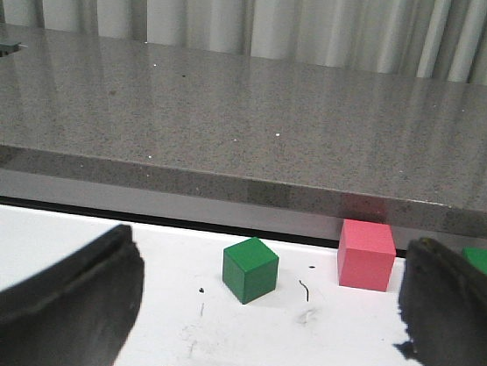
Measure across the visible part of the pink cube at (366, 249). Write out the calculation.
True size ≈ 8.2 cm
Opposite edges: (361, 288), (371, 223)
Apparent size = √((371 - 361)² + (288 - 223)²) = 66 px
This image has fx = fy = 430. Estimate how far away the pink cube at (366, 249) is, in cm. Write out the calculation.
Distance from the camera = focal length · true size / apparent size = 430 · 8.2 / 66 = 53.4 cm
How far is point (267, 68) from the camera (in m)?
1.048
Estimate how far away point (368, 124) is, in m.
0.787
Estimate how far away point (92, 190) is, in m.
0.606
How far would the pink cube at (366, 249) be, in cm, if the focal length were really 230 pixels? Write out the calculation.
Distance from the camera = focal length · true size / apparent size = 230 · 8.2 / 66 = 28.6 cm
